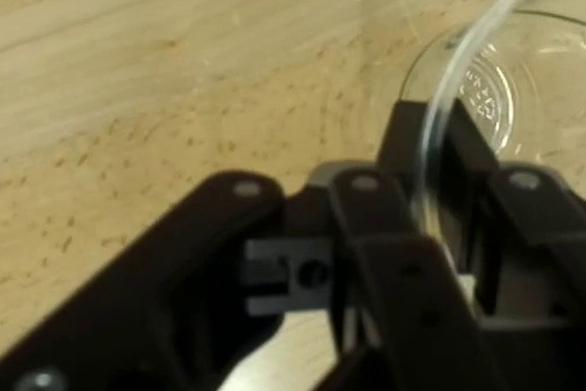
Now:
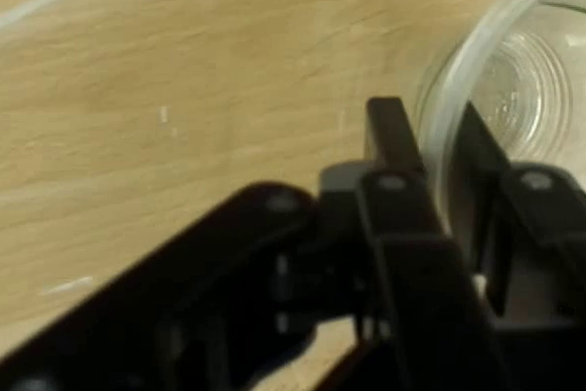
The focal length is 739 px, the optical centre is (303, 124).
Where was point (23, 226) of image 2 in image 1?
out of view
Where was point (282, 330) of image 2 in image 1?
on the gripper
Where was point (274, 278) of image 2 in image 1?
on the gripper
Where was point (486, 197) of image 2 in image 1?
on the gripper
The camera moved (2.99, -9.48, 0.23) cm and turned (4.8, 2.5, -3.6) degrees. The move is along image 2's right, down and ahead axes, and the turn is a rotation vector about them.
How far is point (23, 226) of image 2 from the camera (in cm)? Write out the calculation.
In image 1: out of view, so can't triangulate
Depth: about 22.6 cm
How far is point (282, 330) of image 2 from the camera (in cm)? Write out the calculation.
In image 1: it moves with the camera, so can't triangulate
Depth: about 11.8 cm
